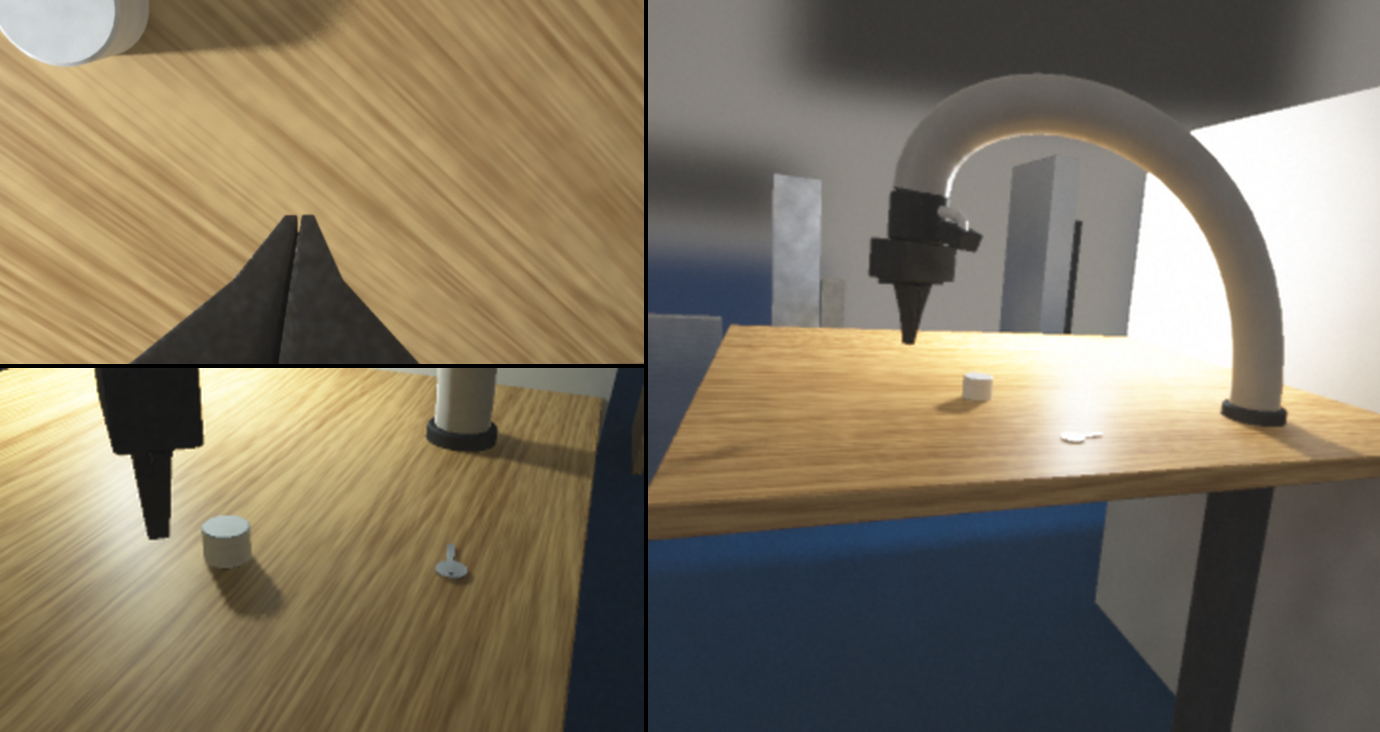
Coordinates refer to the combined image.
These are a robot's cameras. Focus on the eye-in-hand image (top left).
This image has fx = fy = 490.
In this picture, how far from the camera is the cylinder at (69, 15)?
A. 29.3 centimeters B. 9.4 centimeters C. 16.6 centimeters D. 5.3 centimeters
C
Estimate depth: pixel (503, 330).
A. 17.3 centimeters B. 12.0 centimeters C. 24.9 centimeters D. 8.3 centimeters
C
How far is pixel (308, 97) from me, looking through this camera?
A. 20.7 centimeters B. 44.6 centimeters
A
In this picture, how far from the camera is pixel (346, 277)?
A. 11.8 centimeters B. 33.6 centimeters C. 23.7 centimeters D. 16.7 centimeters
C
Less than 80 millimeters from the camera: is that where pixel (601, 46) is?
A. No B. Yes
A
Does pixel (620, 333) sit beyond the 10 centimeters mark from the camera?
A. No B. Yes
B
